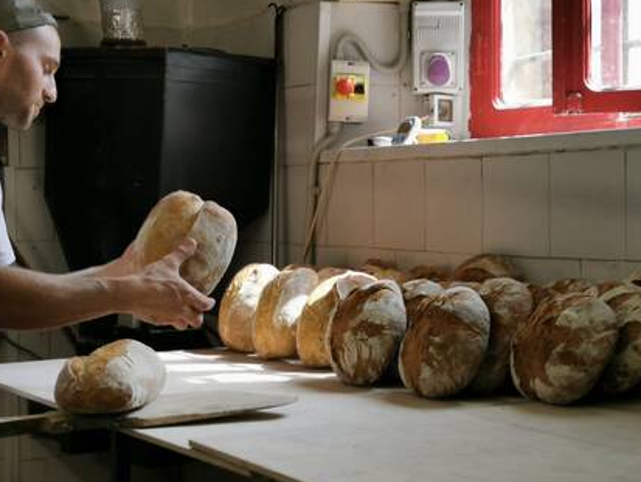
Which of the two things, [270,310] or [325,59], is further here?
[325,59]

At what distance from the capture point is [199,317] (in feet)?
7.63

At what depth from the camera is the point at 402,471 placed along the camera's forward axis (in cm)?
181

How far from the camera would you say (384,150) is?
348 centimetres

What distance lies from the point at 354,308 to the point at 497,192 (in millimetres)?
621

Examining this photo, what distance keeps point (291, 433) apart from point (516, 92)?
66.5 inches

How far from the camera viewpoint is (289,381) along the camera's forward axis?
9.02ft

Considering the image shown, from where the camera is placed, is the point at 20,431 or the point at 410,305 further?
the point at 410,305

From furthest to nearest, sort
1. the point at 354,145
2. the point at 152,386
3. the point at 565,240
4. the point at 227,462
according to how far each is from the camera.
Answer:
the point at 354,145 > the point at 565,240 > the point at 152,386 > the point at 227,462

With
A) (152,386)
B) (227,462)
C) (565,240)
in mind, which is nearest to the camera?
(227,462)

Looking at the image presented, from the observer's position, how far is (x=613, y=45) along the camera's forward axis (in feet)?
10.2

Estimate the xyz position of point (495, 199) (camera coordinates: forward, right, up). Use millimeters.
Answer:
(3090, 464, 109)

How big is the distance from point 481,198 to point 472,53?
0.63 meters

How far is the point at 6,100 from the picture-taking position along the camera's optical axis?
2222 mm

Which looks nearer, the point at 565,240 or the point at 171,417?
the point at 171,417

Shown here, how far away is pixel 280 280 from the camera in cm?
314

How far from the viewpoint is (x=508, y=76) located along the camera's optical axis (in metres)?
3.50

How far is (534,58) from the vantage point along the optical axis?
134 inches

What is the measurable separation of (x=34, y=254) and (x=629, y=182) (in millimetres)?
2119

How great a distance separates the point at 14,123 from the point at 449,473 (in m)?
1.09

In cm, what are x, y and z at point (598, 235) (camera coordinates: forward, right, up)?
(279, 66, 1)

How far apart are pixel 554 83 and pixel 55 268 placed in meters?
1.84

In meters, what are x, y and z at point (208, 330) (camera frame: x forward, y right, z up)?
(3.94, -0.38, -0.30)
